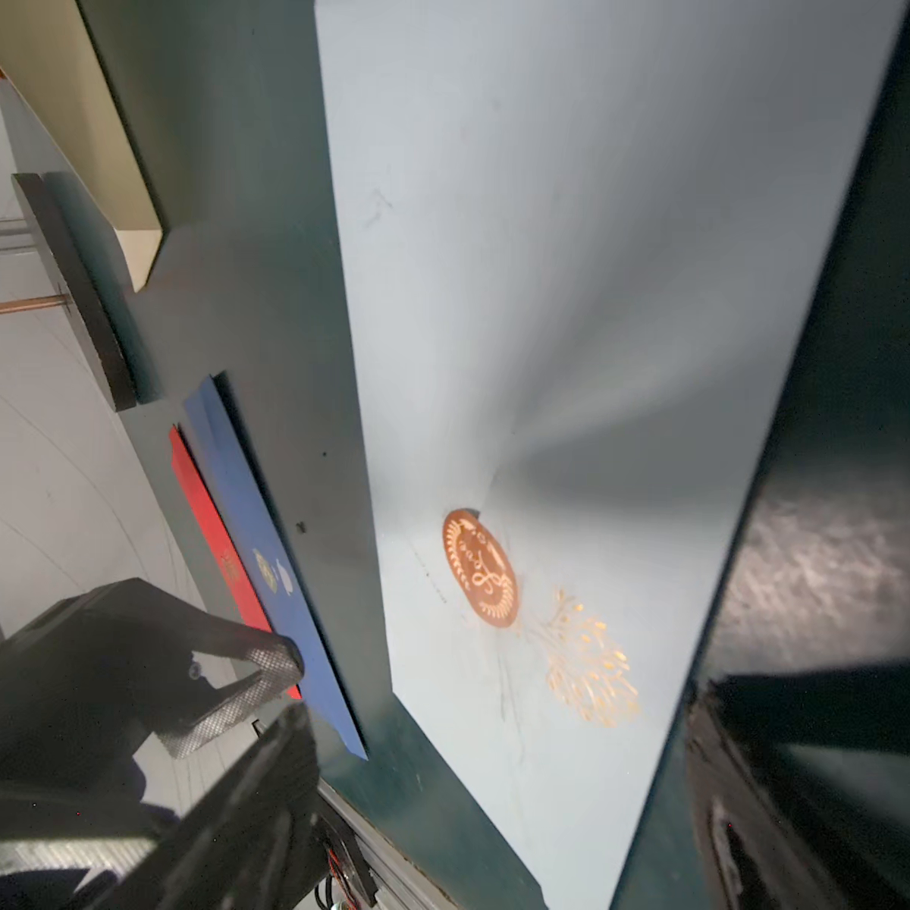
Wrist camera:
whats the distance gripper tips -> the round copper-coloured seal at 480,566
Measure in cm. It's 4.5 cm.
